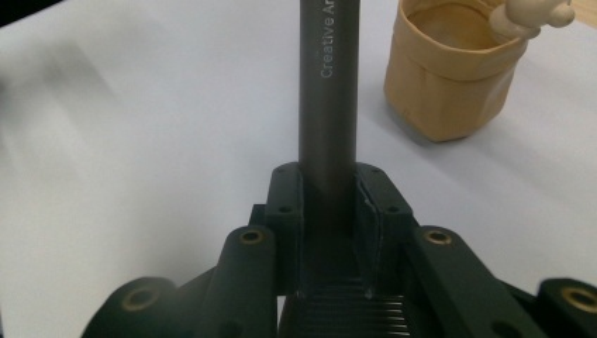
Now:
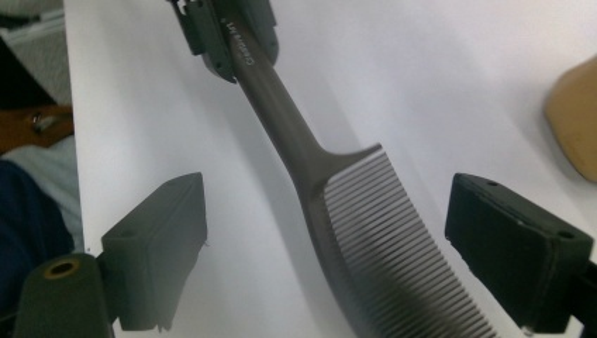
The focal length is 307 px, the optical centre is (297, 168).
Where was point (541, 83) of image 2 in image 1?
[380, 82]
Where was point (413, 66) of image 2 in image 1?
[278, 102]
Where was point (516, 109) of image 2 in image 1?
[366, 107]
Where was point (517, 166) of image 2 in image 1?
[379, 150]
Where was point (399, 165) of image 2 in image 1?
hidden
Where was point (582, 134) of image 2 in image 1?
[408, 108]
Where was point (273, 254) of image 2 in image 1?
hidden
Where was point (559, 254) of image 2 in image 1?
on the gripper
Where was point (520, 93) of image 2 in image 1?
[366, 94]
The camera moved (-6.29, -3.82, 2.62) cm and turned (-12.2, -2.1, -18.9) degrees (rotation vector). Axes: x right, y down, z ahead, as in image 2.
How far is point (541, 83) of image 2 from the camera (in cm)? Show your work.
Same point in image 1: (380, 82)
Lens distortion: small
With the camera's turn undone = (380, 82) rotated by (12.2, 2.1, 18.9) degrees = (436, 43)
Parallax in x = 436 - 541 = -105 px
Pixels from centre = 436 - 297 = 139 px
Depth = (focal length × move right - pixels from centre × move ahead) / parallax = (307 × (-6.29) - 139 × 2.62) / (-105) = (-1931.03 - 364.18) / (-105) = -2295.21 / (-105) = 21.9 cm
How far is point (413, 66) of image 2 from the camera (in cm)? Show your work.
Same point in image 1: (278, 102)
Lens distortion: small
With the camera's turn undone = (278, 102) rotated by (12.2, 2.1, 18.9) degrees = (323, 29)
Parallax in x = 323 - 413 = -90 px
Pixels from centre = 323 - 297 = 26 px
Depth = (focal length × move right - pixels from centre × move ahead) / parallax = (307 × (-6.29) - 26 × 2.62) / (-90) = (-1931.03 - 68.12) / (-90) = -1999.15 / (-90) = 22.2 cm
